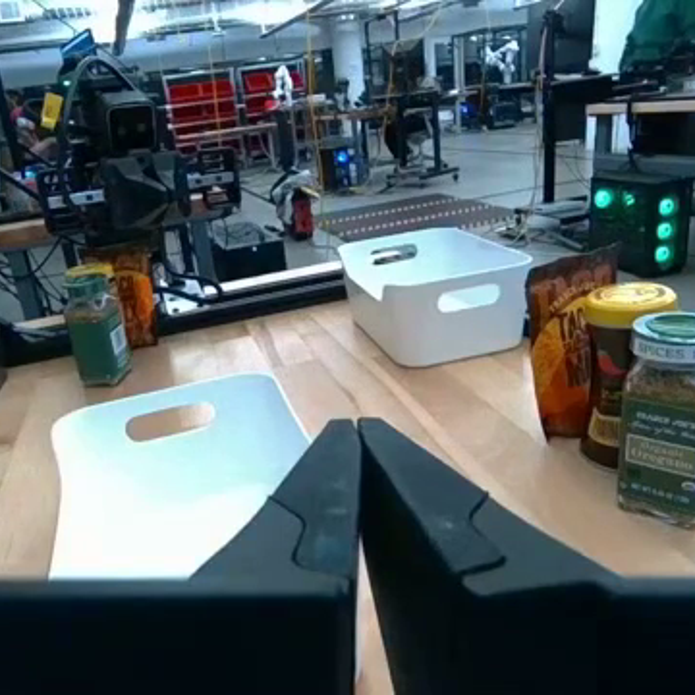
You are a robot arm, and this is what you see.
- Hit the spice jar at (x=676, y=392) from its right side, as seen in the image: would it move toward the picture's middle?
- yes
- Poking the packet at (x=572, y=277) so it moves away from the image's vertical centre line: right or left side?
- left
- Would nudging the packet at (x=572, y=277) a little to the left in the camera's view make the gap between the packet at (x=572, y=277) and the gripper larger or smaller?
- smaller
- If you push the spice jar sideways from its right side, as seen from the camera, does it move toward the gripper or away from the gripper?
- toward the gripper
